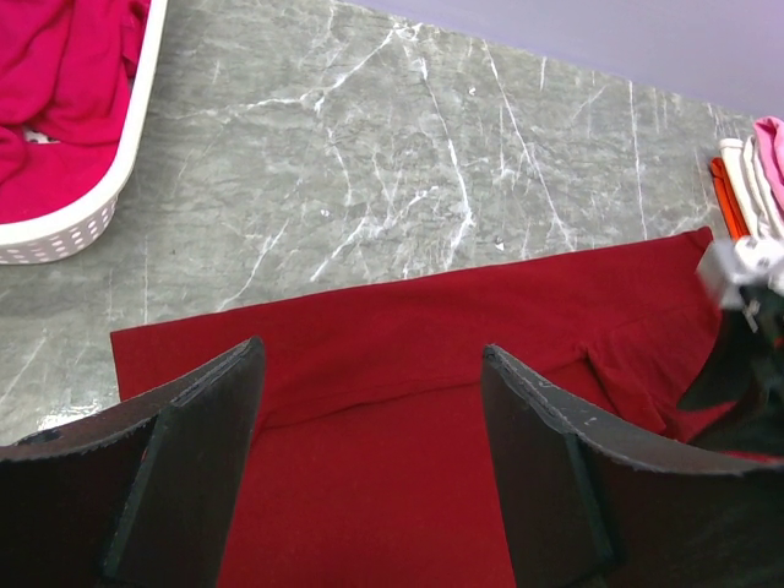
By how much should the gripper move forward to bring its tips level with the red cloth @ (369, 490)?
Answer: Still 3.1 cm.
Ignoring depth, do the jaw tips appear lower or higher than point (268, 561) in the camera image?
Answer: In the camera image, the jaw tips appear higher than point (268, 561).
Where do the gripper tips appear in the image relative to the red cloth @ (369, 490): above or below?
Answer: In the image, the gripper tips are above the red cloth @ (369, 490).
